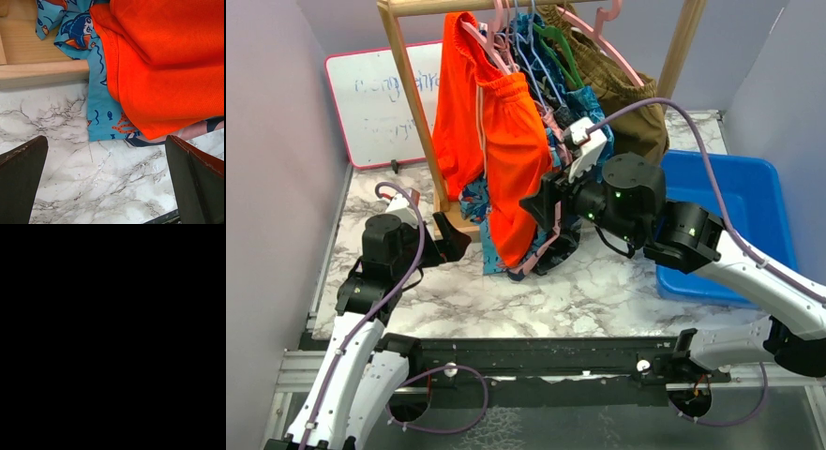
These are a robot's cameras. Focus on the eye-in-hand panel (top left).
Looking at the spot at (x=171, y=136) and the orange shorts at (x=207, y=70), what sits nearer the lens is the spot at (x=171, y=136).
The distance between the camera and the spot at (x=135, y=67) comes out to 293 millimetres.
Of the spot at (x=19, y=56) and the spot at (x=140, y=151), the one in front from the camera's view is the spot at (x=19, y=56).
